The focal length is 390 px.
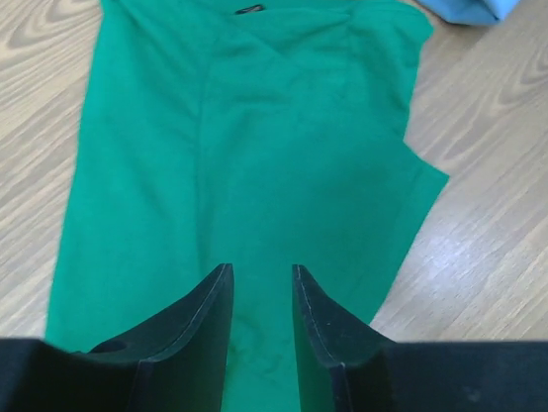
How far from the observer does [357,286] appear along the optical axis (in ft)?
0.814

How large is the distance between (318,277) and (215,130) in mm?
114

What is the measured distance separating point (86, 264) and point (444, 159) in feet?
0.799

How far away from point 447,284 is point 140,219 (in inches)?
8.09

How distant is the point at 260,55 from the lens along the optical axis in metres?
0.251

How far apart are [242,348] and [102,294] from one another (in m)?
0.092

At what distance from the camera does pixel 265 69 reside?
25.2 centimetres

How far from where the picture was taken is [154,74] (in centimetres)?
24.1

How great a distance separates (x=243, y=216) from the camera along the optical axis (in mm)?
244

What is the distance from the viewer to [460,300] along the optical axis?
0.258m

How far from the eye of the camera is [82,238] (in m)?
0.236

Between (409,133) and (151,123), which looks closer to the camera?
(151,123)

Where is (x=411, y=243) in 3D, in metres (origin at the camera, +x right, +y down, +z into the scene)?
(0.092, 0.025, 0.255)

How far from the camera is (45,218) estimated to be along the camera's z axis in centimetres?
24.5

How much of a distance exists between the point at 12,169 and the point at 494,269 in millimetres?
325

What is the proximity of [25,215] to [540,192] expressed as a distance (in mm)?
347

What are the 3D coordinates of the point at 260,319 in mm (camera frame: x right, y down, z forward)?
(-8, 71, 241)

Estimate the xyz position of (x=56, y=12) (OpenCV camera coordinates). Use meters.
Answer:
(-0.142, -0.126, 0.257)

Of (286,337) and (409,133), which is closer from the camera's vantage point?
(286,337)

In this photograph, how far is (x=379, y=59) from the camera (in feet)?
0.815
